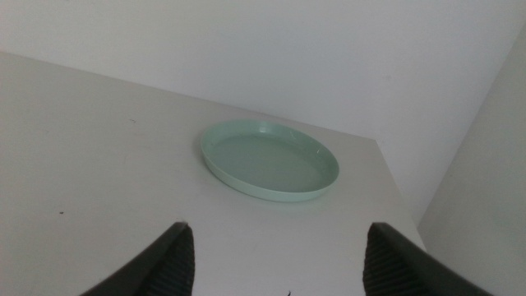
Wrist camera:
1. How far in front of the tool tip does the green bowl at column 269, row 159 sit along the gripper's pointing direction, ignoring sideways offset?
Roughly 377 mm ahead of the tips.
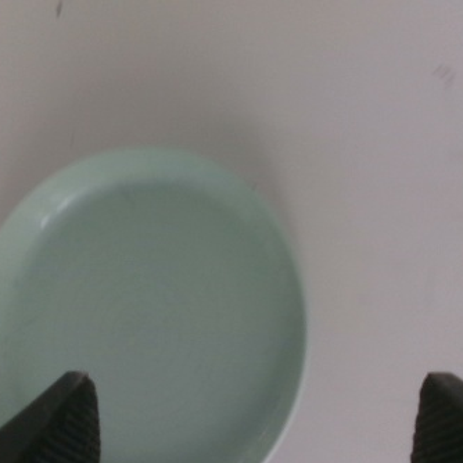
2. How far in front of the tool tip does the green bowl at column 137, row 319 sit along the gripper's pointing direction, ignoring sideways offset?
Roughly 190 mm ahead of the tips.
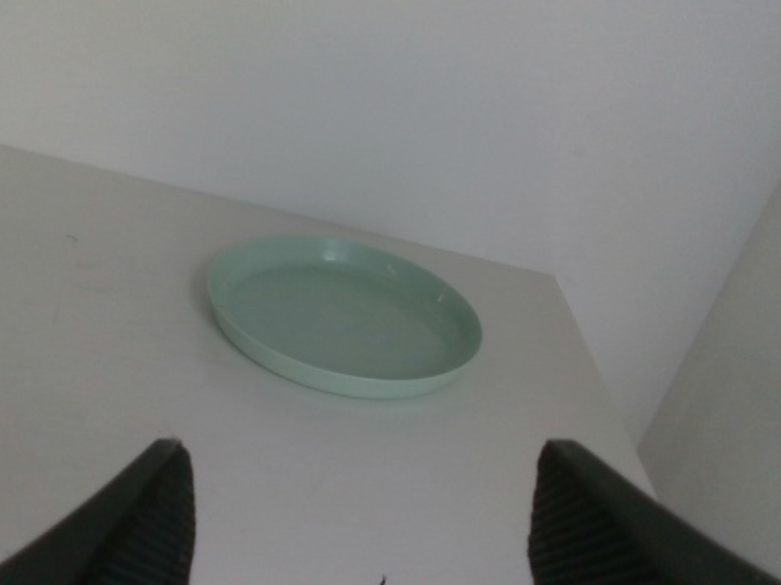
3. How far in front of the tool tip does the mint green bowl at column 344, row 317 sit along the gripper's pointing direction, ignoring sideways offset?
Roughly 371 mm ahead of the tips.
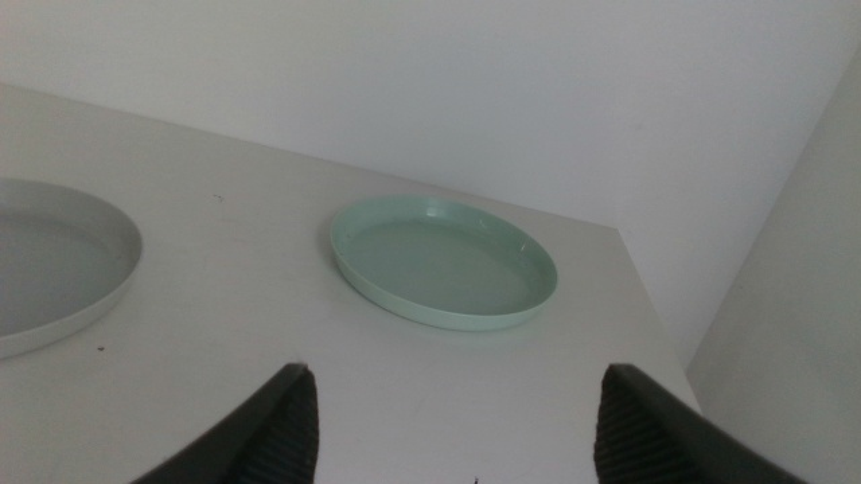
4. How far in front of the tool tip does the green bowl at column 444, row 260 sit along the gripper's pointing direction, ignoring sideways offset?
Roughly 377 mm ahead of the tips.
